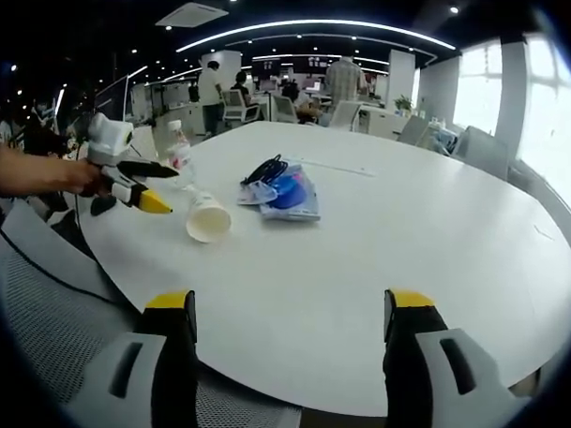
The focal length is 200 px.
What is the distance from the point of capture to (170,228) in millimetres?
344

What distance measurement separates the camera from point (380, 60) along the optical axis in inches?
150.32

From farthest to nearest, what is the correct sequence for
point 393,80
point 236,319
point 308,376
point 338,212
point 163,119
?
point 163,119, point 393,80, point 338,212, point 236,319, point 308,376

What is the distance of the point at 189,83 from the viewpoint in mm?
4462

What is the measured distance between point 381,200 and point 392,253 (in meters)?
0.171

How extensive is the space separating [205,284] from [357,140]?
0.895 meters

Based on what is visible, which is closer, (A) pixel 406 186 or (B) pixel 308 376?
(B) pixel 308 376

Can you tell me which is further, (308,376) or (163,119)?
(163,119)

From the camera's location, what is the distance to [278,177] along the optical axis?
44.4 centimetres

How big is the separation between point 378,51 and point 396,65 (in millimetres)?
733

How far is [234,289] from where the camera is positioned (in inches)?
9.75

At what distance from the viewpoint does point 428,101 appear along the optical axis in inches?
140.64

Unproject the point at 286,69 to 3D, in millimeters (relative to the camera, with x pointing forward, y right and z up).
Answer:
(2766, 5, 2491)

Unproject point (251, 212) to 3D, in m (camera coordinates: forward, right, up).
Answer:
(0.391, -0.067, 0.004)

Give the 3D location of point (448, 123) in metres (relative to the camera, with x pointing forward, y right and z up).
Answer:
(2.884, 3.575, 1.964)

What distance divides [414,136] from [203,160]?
1345 mm

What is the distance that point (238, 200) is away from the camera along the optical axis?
419 mm

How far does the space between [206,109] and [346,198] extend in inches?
148.88

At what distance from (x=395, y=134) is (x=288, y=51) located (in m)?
4.189

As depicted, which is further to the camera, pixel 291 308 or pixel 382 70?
pixel 382 70

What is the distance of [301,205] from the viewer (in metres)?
0.399

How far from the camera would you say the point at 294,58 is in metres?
2.545

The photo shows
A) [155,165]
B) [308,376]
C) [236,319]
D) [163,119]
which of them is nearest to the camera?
[308,376]
